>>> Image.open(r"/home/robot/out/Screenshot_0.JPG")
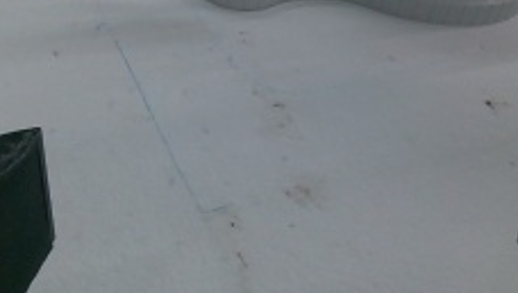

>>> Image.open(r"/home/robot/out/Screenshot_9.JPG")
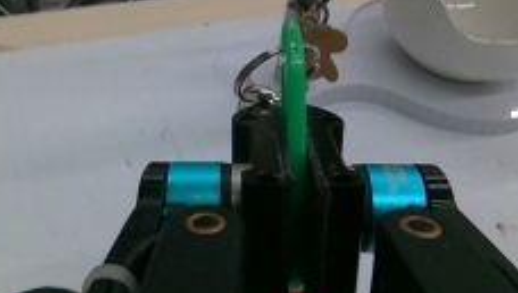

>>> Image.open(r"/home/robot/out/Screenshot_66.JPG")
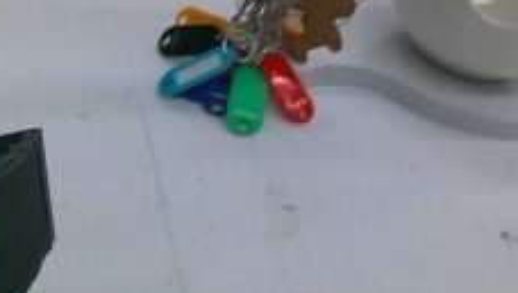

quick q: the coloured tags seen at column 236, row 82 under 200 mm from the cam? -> no
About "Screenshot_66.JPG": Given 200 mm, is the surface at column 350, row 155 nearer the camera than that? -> no
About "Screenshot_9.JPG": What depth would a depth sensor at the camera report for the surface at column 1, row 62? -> 361 mm
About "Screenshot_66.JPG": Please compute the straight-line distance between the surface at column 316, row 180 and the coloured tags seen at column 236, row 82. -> 73 mm
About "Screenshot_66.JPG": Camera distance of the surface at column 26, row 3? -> 331 mm
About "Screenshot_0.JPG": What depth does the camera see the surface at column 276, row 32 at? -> 296 mm
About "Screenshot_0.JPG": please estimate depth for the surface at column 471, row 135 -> 250 mm
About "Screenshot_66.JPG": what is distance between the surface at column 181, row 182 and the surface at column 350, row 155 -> 101 mm
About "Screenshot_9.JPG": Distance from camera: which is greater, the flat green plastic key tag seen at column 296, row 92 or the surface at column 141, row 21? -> the surface at column 141, row 21
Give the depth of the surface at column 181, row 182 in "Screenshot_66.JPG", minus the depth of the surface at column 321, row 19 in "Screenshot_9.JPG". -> -57 mm
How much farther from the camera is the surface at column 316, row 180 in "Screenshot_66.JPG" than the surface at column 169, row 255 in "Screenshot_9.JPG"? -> 202 mm
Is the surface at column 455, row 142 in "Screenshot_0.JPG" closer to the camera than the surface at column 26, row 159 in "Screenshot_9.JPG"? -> yes
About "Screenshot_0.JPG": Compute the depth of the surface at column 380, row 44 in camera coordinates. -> 301 mm
